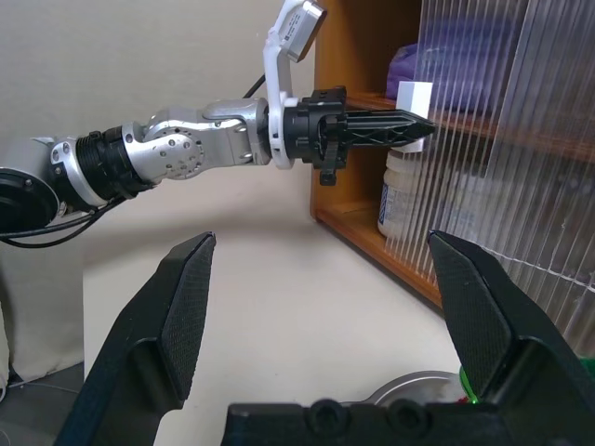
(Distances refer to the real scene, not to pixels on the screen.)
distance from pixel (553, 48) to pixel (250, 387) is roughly 287 mm
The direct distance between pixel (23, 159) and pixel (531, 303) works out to 343 mm.
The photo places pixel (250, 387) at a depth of 261 mm.
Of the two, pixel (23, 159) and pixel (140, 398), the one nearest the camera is pixel (140, 398).
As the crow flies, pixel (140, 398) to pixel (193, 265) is 32 mm.
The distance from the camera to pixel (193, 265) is 90 mm.
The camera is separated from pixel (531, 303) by 73 mm.
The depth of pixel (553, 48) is 208 mm.
